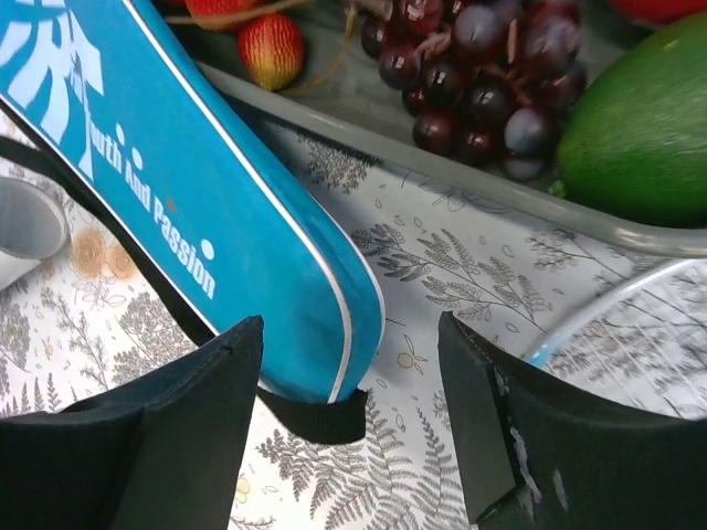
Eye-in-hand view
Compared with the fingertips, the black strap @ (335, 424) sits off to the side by 0.7 cm left.
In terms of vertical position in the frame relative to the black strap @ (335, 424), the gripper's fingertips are further up.
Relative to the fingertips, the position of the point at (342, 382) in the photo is lower.
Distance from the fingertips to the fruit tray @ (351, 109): 13.9 cm.
